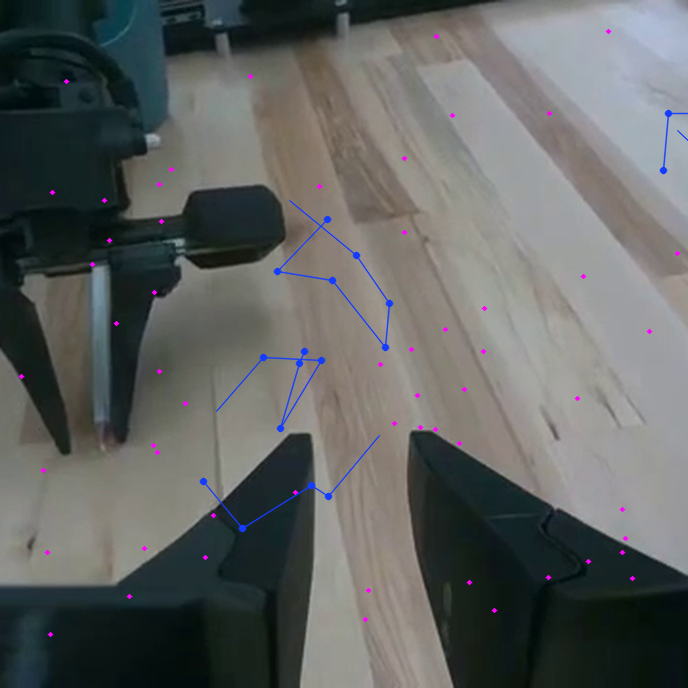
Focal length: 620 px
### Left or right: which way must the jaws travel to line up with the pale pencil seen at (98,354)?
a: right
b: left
b

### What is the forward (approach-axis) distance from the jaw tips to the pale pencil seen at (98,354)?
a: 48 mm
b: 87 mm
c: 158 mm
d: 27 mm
c

